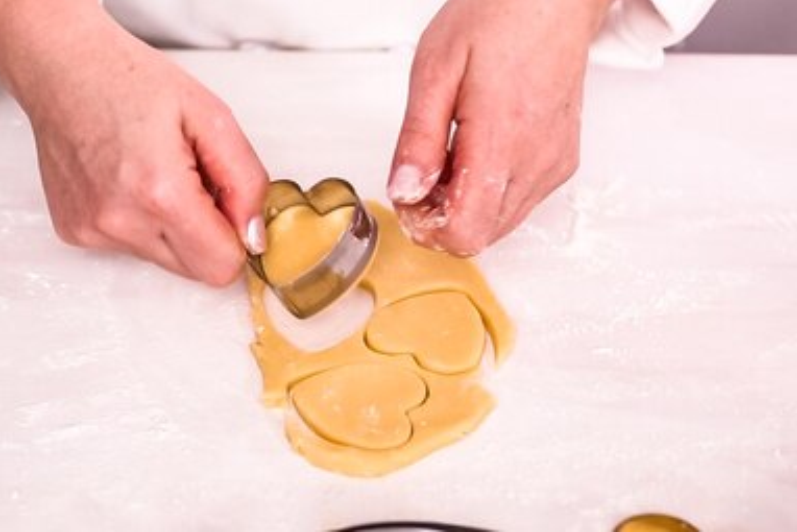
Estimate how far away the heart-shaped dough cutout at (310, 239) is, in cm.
73.3
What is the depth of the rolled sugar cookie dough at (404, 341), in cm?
72.2
